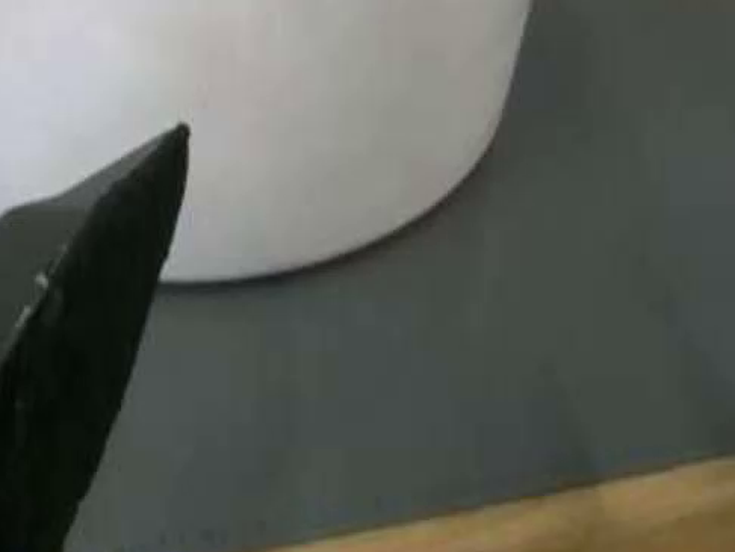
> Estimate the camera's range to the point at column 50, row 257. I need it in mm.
93 mm
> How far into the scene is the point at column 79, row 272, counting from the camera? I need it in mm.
95 mm
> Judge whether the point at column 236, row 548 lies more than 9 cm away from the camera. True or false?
true
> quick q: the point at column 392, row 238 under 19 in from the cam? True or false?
true
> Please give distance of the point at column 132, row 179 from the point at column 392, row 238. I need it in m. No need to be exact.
0.11 m
